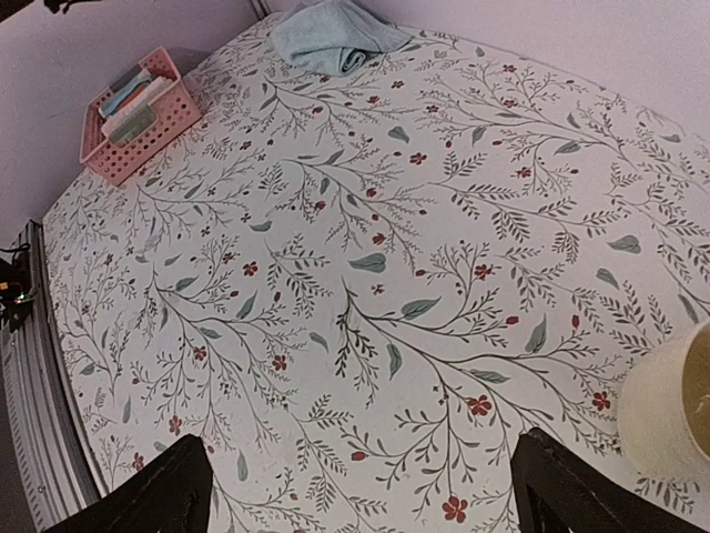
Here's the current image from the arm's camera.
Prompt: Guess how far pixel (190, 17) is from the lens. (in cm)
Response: 66

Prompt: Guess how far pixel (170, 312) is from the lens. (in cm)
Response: 37

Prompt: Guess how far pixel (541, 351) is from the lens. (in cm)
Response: 25

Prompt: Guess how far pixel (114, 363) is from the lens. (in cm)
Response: 36

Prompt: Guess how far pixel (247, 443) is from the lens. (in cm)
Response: 28

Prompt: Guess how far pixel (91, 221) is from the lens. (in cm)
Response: 52

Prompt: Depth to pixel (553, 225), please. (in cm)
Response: 29

